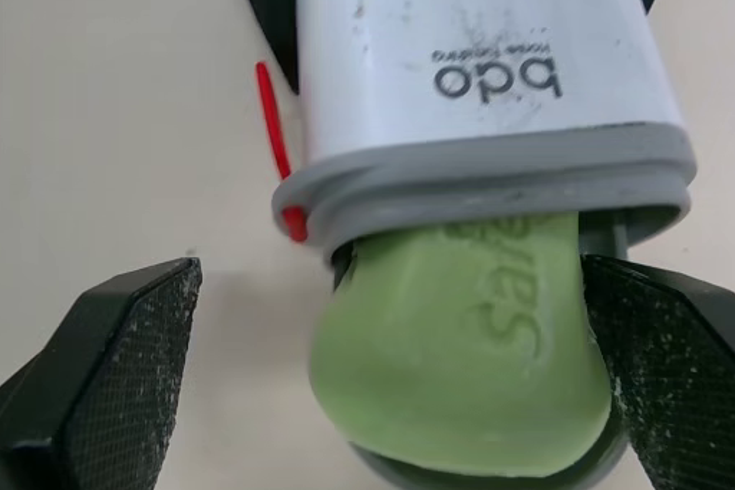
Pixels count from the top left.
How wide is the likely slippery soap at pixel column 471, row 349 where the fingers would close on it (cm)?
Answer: Close to 4.4 centimeters.
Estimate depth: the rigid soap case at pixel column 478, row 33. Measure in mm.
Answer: The rigid soap case at pixel column 478, row 33 sits about 90 millimeters away.
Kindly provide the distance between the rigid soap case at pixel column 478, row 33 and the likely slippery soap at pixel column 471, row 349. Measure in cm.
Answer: Close to 5.0 centimeters.
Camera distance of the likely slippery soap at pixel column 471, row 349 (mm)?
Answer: It's roughly 82 millimeters from the lens.
